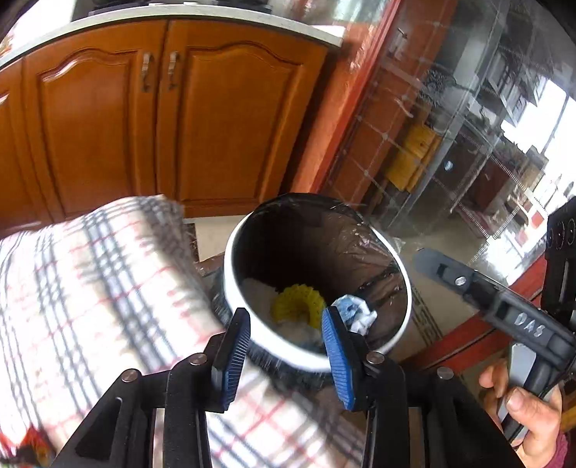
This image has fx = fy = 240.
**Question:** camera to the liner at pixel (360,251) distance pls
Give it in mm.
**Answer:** 314 millimetres

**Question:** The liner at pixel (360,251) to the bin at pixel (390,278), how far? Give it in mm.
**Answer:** 57 millimetres

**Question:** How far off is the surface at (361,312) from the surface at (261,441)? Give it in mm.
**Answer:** 174 millimetres

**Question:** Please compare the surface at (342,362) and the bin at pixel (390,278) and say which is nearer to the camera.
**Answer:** The surface at (342,362)

